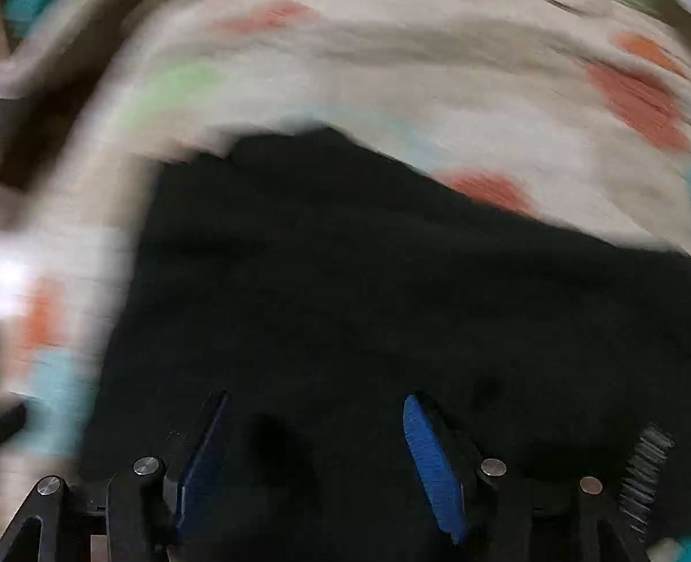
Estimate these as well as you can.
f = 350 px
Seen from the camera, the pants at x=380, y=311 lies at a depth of 150 mm.
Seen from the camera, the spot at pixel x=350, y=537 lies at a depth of 117 mm.
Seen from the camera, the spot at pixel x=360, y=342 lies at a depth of 148 mm.
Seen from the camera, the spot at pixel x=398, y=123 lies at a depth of 187 mm.
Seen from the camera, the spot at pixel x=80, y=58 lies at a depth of 381 mm.
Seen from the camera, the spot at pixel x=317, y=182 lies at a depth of 175 mm.
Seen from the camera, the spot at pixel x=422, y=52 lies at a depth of 196 mm.
